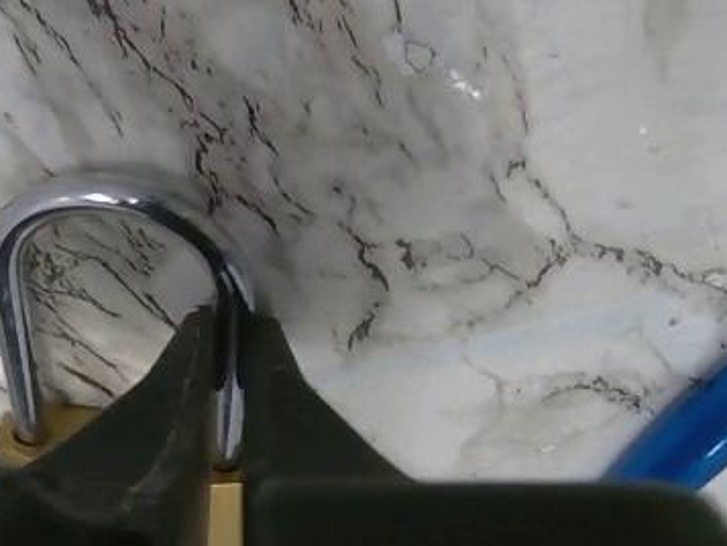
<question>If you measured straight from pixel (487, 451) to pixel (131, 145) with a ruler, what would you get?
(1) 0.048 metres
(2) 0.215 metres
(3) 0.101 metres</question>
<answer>(3) 0.101 metres</answer>
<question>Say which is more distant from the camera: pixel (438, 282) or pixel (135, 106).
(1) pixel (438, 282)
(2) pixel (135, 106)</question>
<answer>(1) pixel (438, 282)</answer>
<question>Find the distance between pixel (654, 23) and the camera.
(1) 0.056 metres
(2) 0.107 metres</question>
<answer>(2) 0.107 metres</answer>
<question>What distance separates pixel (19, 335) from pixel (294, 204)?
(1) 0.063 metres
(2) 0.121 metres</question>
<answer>(1) 0.063 metres</answer>
